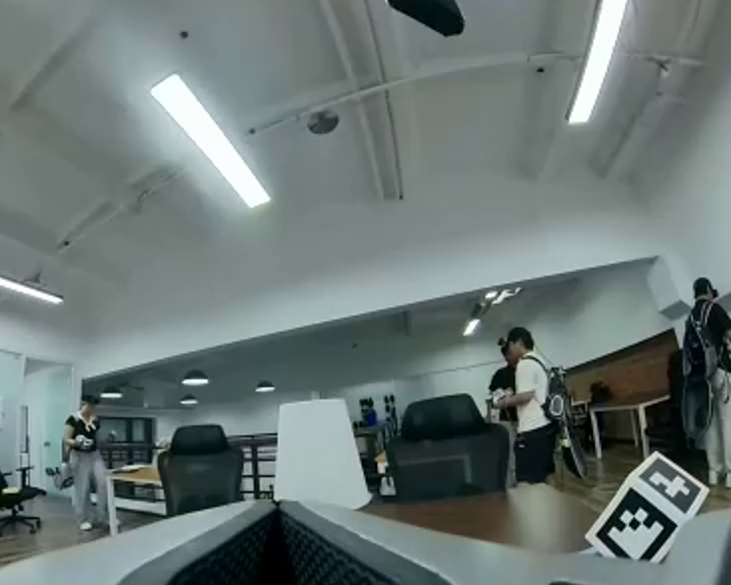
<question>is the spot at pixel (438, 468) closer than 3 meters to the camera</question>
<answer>yes</answer>
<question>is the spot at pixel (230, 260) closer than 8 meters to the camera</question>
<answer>yes</answer>
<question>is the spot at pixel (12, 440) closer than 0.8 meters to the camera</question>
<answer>no</answer>
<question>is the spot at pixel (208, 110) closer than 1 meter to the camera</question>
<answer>no</answer>
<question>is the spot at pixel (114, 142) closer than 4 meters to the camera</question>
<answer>yes</answer>
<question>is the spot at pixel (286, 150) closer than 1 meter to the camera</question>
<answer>no</answer>
